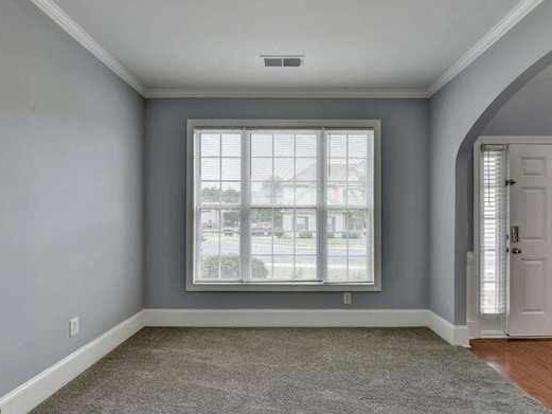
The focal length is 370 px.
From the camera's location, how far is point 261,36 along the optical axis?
2941 millimetres

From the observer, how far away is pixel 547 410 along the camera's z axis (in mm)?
2463

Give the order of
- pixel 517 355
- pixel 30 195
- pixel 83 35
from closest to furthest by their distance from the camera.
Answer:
pixel 30 195 < pixel 83 35 < pixel 517 355

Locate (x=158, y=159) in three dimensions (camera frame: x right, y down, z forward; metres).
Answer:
(-1.34, -0.54, 4.23)

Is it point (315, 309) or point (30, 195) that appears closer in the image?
point (30, 195)

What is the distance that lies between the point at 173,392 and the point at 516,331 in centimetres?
347

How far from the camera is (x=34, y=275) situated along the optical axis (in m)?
2.41

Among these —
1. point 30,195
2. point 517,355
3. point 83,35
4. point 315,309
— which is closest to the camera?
point 30,195

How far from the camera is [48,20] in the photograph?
8.34 feet

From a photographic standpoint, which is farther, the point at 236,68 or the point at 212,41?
the point at 236,68

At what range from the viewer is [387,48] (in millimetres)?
3137

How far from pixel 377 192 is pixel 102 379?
3.21 meters

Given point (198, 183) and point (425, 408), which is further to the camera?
point (198, 183)

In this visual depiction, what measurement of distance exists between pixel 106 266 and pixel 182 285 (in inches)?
41.0

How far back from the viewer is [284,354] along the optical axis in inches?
134

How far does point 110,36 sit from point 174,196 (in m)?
1.79

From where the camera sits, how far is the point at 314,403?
8.24 ft

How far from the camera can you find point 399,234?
4.24m

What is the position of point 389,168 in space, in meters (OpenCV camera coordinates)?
(1.29, -0.43, 4.24)

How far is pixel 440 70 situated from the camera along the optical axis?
3.63 metres

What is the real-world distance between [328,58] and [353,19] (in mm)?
670

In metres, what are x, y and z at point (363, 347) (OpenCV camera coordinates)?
(0.84, 1.35, 3.56)

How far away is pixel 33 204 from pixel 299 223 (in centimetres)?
262
